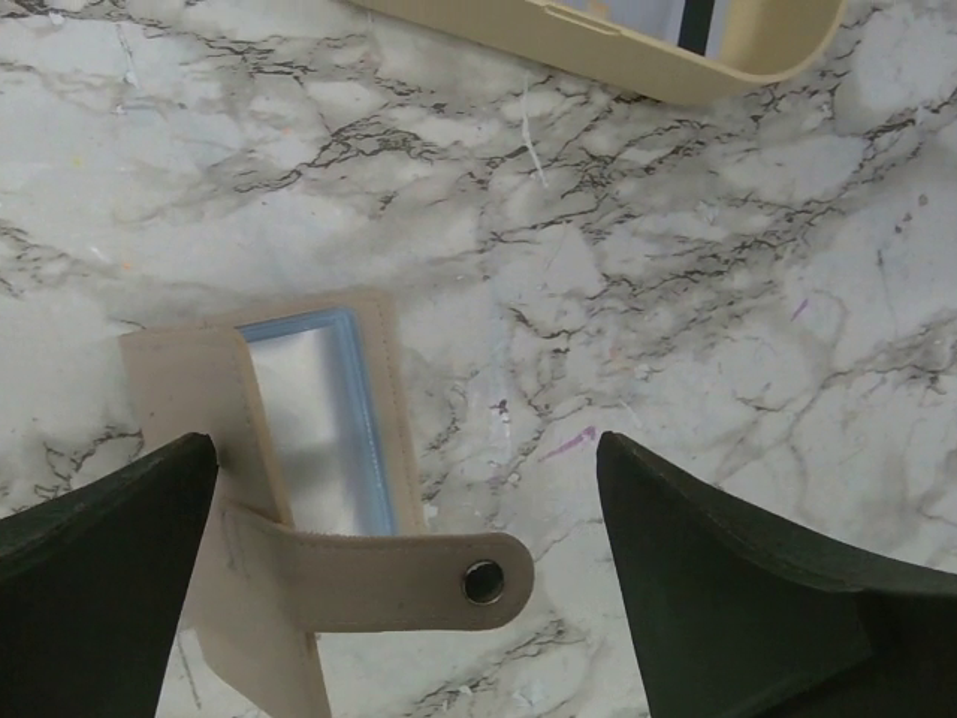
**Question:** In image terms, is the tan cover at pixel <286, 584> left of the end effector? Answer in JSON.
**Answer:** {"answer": true}

